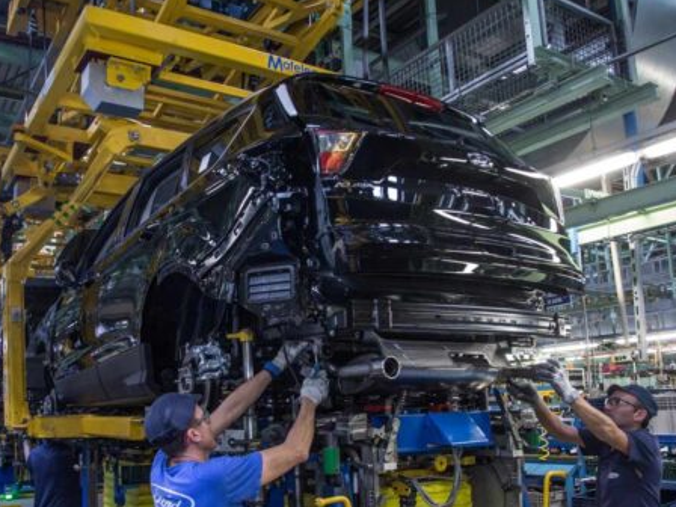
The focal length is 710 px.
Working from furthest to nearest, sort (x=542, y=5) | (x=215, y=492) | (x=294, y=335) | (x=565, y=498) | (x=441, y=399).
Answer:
1. (x=565, y=498)
2. (x=542, y=5)
3. (x=441, y=399)
4. (x=294, y=335)
5. (x=215, y=492)

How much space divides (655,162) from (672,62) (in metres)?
2.54

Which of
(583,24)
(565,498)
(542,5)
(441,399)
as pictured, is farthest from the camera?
(565,498)

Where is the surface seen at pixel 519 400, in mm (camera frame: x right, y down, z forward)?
(819, 667, 3286)

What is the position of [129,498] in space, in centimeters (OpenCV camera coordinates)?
(-126, 148, 419)

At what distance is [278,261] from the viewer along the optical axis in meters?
2.61

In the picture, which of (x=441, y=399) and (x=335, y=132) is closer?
(x=335, y=132)

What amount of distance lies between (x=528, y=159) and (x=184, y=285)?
4.95 m

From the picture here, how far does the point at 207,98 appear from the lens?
4627mm

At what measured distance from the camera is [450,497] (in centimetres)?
282

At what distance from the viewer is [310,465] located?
9.10 ft

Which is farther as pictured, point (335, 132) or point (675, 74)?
point (675, 74)

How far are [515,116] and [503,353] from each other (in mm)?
2791

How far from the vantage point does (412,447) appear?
2739 millimetres

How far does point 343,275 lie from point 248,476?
747mm

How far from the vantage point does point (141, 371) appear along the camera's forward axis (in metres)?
3.38

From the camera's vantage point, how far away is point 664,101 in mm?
6036

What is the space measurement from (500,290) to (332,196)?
86 cm

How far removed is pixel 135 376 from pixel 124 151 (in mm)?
1245

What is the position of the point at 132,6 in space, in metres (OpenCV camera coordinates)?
(-0.99, -1.19, 3.38)

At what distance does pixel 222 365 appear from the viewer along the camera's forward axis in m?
2.90

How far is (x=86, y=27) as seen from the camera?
10.0ft

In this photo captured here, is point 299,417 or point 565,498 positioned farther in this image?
point 565,498
